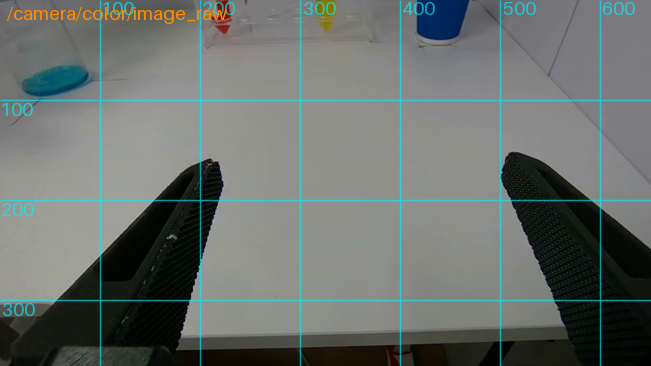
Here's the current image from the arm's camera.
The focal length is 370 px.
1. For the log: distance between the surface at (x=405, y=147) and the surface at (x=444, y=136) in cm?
4.2 cm
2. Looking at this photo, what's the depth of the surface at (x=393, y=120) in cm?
36.8 cm
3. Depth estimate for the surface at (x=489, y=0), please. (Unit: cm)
58.1 cm
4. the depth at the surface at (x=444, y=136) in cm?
34.7 cm
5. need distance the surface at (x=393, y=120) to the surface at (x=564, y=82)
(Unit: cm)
20.0 cm
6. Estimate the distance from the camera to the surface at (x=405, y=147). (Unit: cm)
33.6 cm
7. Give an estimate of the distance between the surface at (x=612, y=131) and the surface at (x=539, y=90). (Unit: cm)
9.5 cm
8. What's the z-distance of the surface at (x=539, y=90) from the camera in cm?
40.2 cm
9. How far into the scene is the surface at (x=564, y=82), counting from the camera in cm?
39.6 cm
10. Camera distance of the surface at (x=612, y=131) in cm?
32.9 cm
